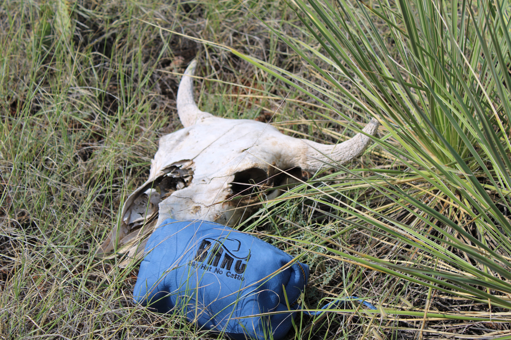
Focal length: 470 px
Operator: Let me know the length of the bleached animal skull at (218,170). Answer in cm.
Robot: Somewhere around 49.9 cm.
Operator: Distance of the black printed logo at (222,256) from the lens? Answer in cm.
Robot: It's roughly 65.5 cm from the lens.
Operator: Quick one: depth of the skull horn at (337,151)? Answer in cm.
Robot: Close to 76.8 cm.
